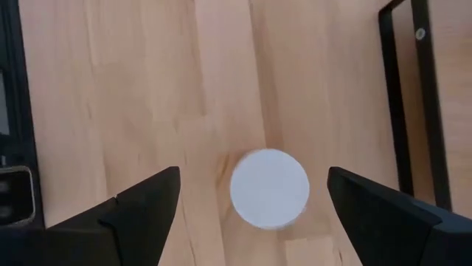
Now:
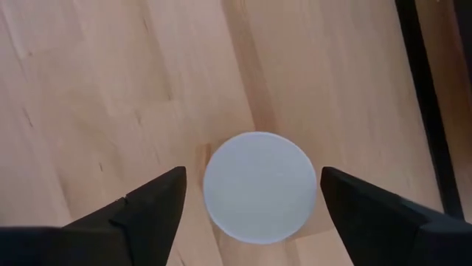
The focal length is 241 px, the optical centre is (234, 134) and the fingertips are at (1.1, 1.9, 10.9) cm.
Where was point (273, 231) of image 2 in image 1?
[275, 220]
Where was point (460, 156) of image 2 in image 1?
[420, 188]
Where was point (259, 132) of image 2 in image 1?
[271, 149]
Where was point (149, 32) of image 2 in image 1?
[195, 60]
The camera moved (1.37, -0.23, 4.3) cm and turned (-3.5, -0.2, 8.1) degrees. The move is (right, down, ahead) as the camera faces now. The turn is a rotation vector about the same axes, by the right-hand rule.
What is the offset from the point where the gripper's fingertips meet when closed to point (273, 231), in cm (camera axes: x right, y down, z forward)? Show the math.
Same point in image 1: (275, 220)
Lens distortion: small
Corrected for the turn = (275, 220) rotated by (3.5, 0.2, -8.1) degrees = (286, 197)
Shift in y = 197 - 231 = -34 px
Pixels from centre = 197 - 134 = 63 px
Depth = (focal length * move down - pixels from centre * move ahead) / shift = (241 * (-0.23) - 63 * 4.3) / (-34) = (-55.43 - 270.9) / (-34) = -326.33 / (-34) = 9.6 cm
Right of the camera = (x - centre x) * depth / focal length = (273 - 234) * 9.6 / 241 = 1.6 cm
Down from the camera = (y - centre y) * depth / focal length = (231 - 134) * 9.6 / 241 = 3.9 cm
From the fingertips = (right, down, depth) - fingertips = (1.6, 3.9, 9.6) - (1.1, 1.9, 10.9) = (0.5, 2.0, -1.3) cm
Would closing now pinch that exact spot? maybe
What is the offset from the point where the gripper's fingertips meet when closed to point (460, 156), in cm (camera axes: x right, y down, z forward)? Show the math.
Same point in image 1: (420, 188)
Lens distortion: small
Corrected for the turn = (420, 188) rotated by (3.5, 0.2, -8.1) degrees = (424, 146)
Shift in x = 424 - 460 = -36 px
Pixels from centre = 424 - 234 = 190 px
Depth = (focal length * move right - pixels from centre * move ahead) / shift = (241 * 1.37 - 190 * 4.3) / (-36) = (330.17 - 817) / (-36) = -486.83 / (-36) = 13.5 cm
Right of the camera = (x - centre x) * depth / focal length = (460 - 234) * 13.5 / 241 = 12.7 cm
Down from the camera = (y - centre y) * depth / focal length = (156 - 134) * 13.5 / 241 = 1.2 cm
From the fingertips = (right, down, depth) - fingertips = (12.7, 1.2, 13.5) - (1.1, 1.9, 10.9) = (11.6, -0.7, 2.6) cm
Would closing now pinch that exact spot? no
